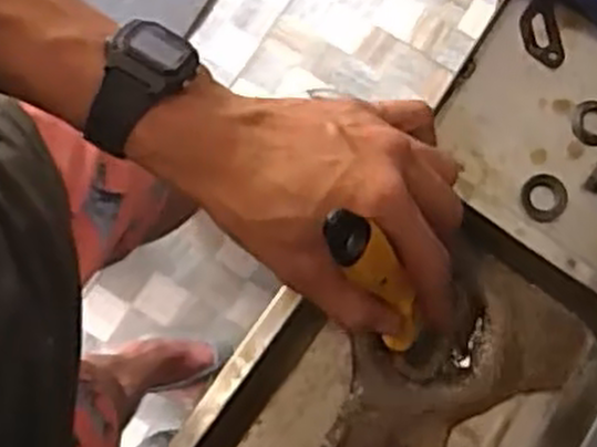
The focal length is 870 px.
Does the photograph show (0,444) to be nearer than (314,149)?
No

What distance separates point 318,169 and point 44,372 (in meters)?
0.232

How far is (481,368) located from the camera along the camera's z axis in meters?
0.502

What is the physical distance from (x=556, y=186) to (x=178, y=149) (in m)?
0.242

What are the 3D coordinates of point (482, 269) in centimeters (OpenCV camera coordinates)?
(10.8, 2.7, 50.8)

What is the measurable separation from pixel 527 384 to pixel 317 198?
0.197 metres

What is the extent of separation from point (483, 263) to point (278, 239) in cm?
16.1

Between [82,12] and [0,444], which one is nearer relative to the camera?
[82,12]

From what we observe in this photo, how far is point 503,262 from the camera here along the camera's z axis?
19.81 inches

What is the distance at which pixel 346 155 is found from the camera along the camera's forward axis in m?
0.392

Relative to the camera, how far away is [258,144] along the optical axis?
39.3cm

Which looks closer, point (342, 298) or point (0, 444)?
point (342, 298)

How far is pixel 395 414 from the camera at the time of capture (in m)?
0.507

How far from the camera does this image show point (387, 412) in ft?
1.663

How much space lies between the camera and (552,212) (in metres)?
0.511

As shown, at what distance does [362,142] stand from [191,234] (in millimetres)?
1051

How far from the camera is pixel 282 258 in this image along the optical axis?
1.320 feet

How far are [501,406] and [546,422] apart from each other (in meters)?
0.027

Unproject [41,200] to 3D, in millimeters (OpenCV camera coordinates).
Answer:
(-160, -16, 568)

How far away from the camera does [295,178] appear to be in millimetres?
388

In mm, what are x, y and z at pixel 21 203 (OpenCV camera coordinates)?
(-165, -14, 544)
